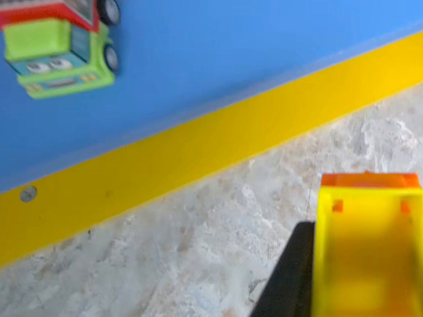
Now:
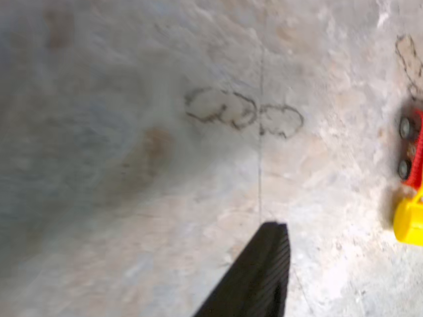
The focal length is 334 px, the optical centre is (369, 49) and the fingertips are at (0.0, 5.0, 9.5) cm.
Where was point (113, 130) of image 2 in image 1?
[205, 310]
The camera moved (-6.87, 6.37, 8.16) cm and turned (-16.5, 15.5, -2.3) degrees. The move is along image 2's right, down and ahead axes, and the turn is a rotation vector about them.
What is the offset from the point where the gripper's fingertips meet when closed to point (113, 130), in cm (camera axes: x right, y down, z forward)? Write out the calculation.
In image 1: (205, 310)
Lens distortion: small, but non-square pixels can throw off triangulation
Depth by eye ≈ 15.0 cm
Right of the camera ≈ -11.5 cm
Down from the camera ≈ 3.4 cm
Offset = (right, down, depth) − fingertips = (-11.5, 3.4, 15.0) − (0.0, 5.0, 9.5) = (-11.5, -1.6, 5.5) cm
Between the fingers? no
